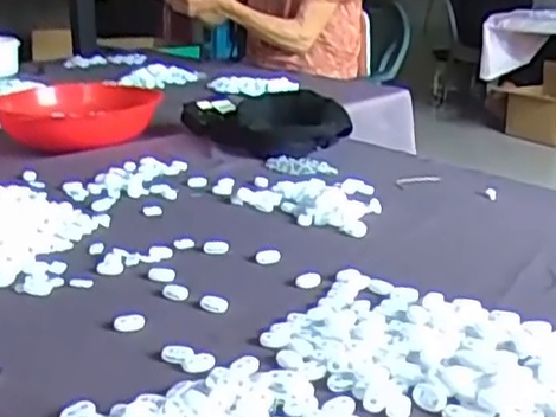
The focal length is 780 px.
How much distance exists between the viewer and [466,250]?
835 millimetres

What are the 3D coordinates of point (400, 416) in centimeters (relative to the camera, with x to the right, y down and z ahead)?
(7.6, 13.0, 48.8)

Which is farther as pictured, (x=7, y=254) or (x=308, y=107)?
(x=308, y=107)

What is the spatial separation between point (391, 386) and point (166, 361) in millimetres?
158

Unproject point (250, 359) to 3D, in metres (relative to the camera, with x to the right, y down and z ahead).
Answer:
(-0.019, 0.104, 0.542)

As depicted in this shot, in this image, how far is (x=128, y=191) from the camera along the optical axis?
2.958 feet

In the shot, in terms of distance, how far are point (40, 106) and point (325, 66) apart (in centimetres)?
74.1

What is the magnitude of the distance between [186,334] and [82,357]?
77mm

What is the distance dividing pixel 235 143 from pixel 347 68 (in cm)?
73.0

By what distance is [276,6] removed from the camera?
1.742 meters

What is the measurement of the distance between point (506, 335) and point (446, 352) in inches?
2.22

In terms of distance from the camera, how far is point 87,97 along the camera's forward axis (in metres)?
1.204

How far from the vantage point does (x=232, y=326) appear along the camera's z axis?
607 mm

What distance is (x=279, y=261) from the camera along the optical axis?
724 mm

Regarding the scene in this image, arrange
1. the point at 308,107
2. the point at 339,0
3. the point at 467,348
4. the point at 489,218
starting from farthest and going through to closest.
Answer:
the point at 339,0
the point at 308,107
the point at 489,218
the point at 467,348

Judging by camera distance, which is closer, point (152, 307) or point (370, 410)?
point (370, 410)

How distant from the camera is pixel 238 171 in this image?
3.168ft

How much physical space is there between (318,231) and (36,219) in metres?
0.281

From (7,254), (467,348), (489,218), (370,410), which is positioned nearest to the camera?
(370,410)

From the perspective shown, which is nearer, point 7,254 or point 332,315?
point 332,315

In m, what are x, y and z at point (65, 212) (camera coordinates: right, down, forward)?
(-0.217, 0.004, 0.804)

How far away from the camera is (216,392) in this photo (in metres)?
0.491

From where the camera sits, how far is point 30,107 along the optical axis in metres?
1.141
